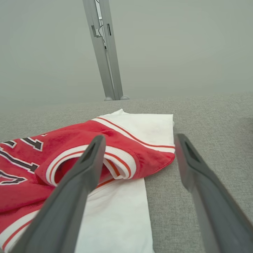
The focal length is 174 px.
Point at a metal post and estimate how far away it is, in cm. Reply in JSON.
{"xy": [101, 54], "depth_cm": 62.6}
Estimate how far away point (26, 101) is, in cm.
77.0
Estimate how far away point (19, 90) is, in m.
0.743
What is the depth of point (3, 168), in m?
0.189
